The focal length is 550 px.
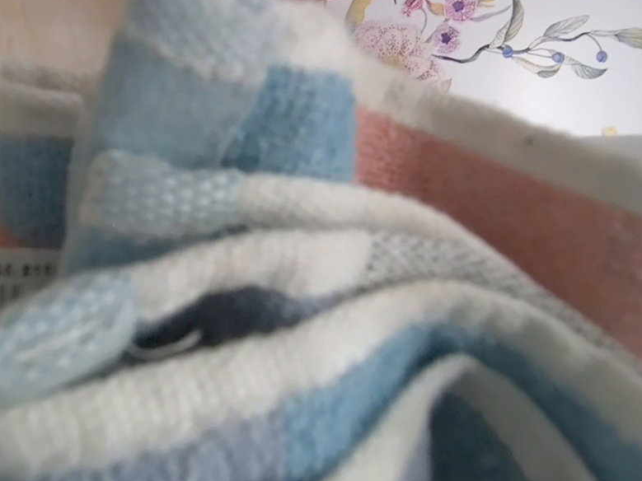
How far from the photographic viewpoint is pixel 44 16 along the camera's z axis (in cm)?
17.8

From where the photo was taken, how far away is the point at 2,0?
14.7 cm

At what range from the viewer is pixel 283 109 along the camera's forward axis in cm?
6.3

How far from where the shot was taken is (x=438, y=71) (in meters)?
0.70

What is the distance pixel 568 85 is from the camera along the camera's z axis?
72.0 centimetres
